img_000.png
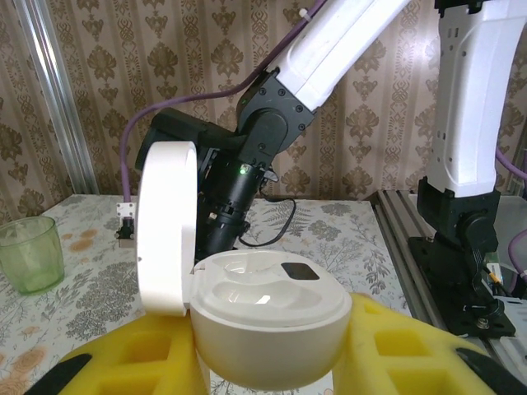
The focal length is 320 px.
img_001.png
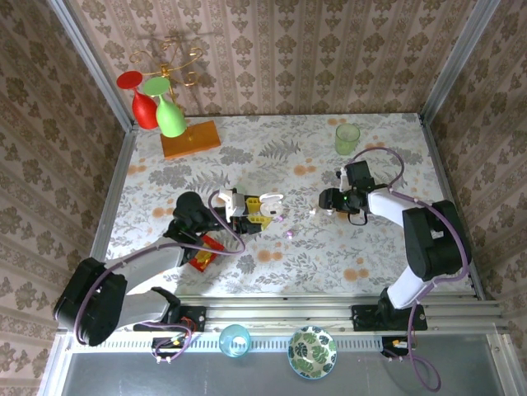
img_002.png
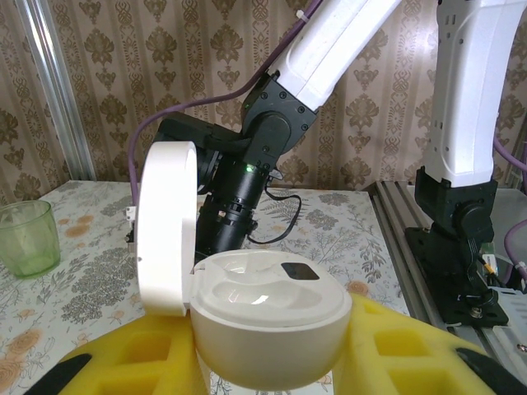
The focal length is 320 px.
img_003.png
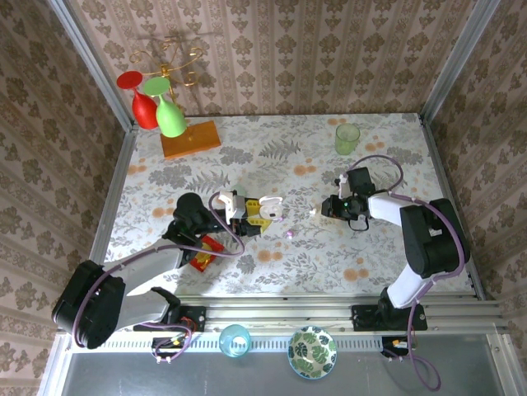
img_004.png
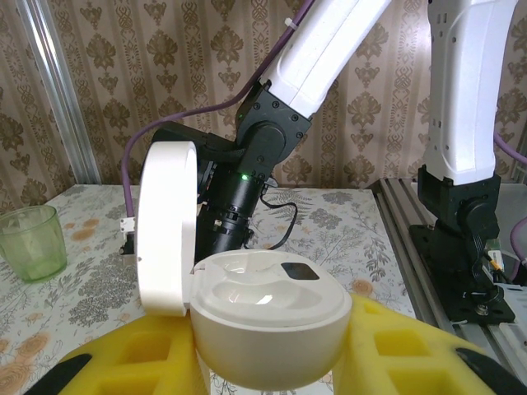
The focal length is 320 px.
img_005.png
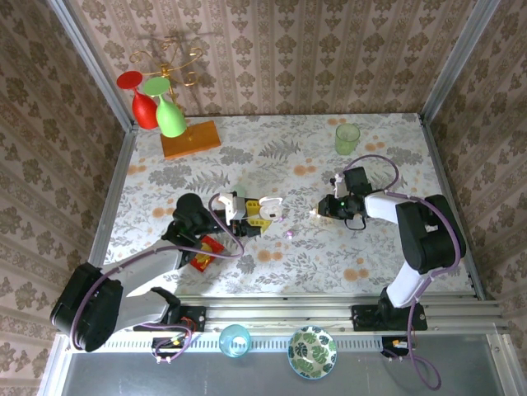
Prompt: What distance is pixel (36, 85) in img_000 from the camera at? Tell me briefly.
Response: Estimated at 27.3 in.

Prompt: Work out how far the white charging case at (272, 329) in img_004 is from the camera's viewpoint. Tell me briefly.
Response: It's 2.6 in away.

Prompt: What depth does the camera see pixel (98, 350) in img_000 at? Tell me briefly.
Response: Roughly 2.5 in.

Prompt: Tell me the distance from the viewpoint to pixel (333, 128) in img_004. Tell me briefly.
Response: I'd estimate 27.4 in.

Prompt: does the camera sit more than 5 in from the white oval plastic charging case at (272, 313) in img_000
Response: no

